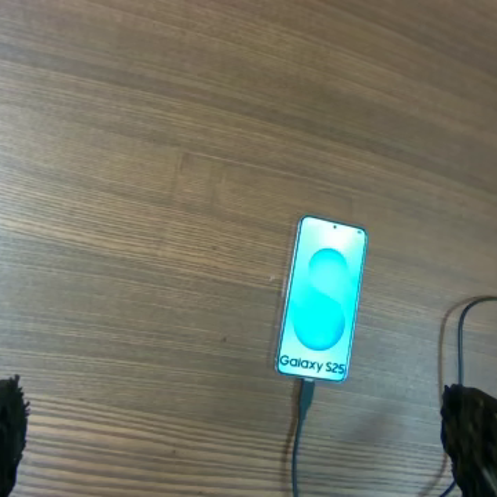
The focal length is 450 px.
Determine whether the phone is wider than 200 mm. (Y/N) N
